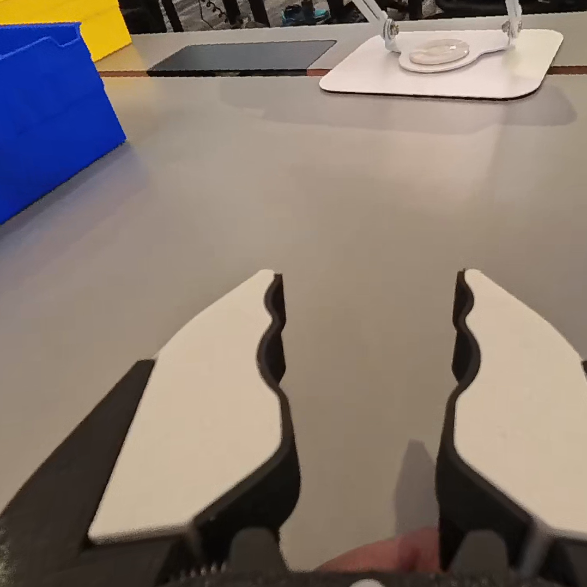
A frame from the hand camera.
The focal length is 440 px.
### What's the camera depth reading for pixel (271, 339) in millimetres?
100

### What distance is the grey bench located at (359, 179) from the camera at in millimetres?
333

### Work out how far pixel (195, 89) is from the grey bench located at (359, 179). [millimetres]
319

### Please tell me the depth of pixel (310, 218) as seen from the camera. [millimetres]
313

### Please tell me whether pixel (436, 536) or pixel (419, 16) is farther from the camera.
pixel (419, 16)

### Measure how far pixel (271, 339) and pixel (310, 218) are from each other. [millimetres]
223

